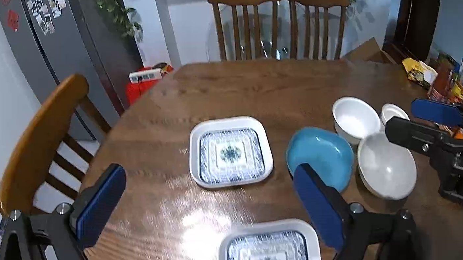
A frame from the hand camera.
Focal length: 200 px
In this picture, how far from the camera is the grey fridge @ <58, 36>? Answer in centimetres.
Approximately 84.6 centimetres.

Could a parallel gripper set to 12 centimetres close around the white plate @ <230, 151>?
No

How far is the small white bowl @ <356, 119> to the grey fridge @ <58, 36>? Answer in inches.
Close to 53.7 inches.

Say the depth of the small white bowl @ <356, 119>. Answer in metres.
The camera is 0.380 metres from the small white bowl @ <356, 119>.

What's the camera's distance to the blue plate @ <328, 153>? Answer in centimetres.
That's 34.0 centimetres.

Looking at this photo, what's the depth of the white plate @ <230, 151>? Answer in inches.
Depth: 15.1 inches.

